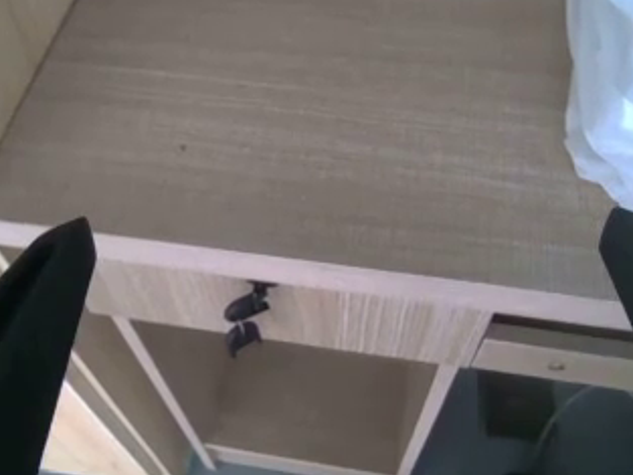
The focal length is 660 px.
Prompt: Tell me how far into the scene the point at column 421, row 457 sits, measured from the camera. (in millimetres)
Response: around 994 millimeters

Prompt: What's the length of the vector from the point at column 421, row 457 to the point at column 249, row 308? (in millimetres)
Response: around 683 millimeters

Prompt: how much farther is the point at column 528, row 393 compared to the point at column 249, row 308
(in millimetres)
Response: around 644 millimeters

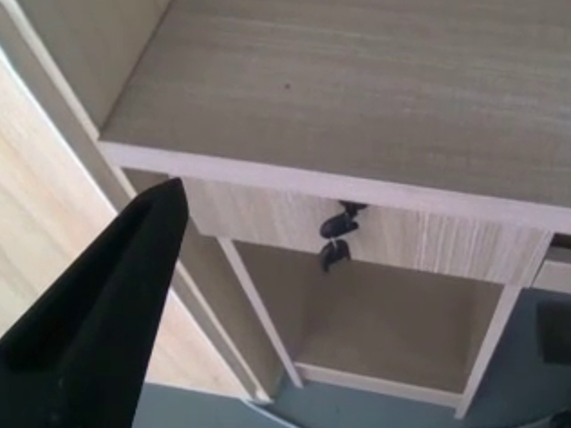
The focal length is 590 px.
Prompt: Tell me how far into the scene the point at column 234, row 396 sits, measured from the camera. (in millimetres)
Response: around 952 millimeters

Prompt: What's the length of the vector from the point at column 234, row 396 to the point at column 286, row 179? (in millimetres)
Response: around 641 millimeters

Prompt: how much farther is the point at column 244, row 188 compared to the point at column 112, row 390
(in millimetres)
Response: around 350 millimeters

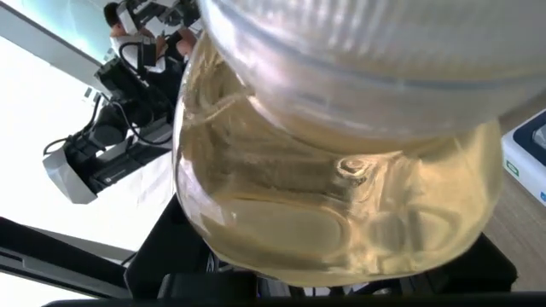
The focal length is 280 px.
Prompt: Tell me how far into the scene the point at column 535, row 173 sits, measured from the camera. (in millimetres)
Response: around 277 millimeters

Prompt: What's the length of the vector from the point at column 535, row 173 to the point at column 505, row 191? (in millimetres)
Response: around 61 millimeters

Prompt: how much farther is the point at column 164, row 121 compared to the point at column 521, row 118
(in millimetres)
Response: around 186 millimeters

